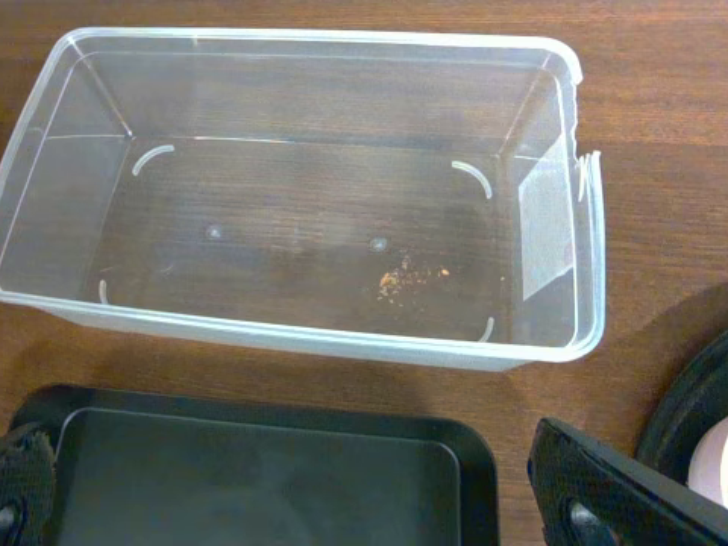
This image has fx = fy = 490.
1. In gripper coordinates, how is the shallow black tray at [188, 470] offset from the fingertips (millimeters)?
left 66mm, down 169mm and forward 146mm
